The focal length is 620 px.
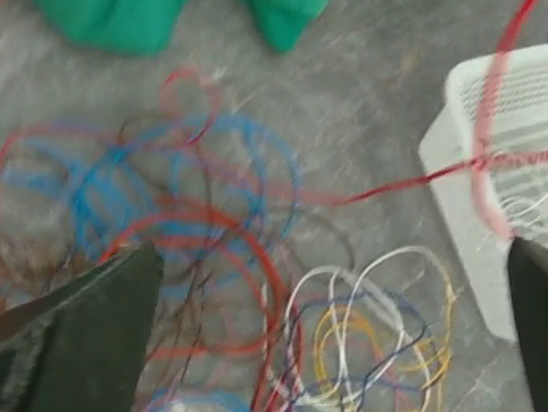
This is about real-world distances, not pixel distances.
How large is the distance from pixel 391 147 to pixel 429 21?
0.163m

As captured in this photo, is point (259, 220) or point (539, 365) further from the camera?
point (259, 220)

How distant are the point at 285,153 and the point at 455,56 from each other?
240mm

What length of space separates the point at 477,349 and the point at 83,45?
0.413m

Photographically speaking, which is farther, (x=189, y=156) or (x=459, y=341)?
(x=459, y=341)

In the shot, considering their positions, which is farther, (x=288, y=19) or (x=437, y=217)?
(x=437, y=217)

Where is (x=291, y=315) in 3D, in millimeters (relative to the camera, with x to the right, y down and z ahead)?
(14, 84, 482)

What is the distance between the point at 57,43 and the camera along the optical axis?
18.48 inches

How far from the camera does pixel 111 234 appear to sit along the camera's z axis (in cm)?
44.6

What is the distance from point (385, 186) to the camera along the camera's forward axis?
0.552m

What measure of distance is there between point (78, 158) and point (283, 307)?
185 mm

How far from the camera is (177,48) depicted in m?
0.506

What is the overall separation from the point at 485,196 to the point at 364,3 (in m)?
0.248

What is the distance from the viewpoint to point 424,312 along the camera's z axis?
533 millimetres

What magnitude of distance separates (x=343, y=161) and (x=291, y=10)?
5.32 inches

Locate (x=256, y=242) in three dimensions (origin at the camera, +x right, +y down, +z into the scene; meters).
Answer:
(-0.012, 0.028, 0.484)

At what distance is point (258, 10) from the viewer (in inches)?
20.45

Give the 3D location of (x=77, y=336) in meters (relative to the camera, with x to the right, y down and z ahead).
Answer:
(-0.032, 0.021, 0.106)

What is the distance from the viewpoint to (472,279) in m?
0.545

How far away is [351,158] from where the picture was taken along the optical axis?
0.546 metres

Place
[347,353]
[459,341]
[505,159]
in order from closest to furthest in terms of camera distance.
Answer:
[347,353] → [459,341] → [505,159]

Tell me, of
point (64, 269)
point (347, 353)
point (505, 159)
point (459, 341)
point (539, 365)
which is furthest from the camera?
point (505, 159)

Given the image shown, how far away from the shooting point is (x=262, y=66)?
1.753ft
